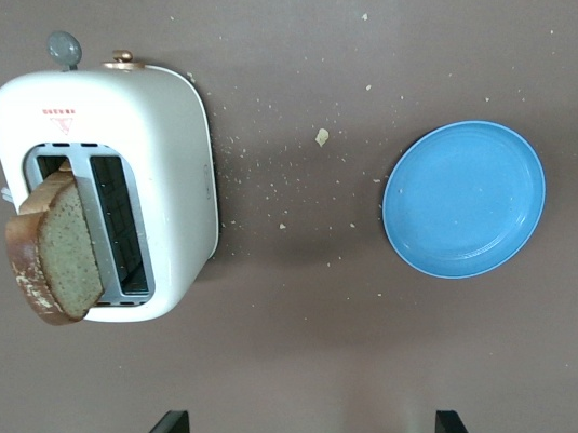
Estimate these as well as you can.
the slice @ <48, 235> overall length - 10.4 centimeters
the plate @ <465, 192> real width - 19.9 centimeters
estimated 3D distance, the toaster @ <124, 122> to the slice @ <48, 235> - 10.2 centimeters
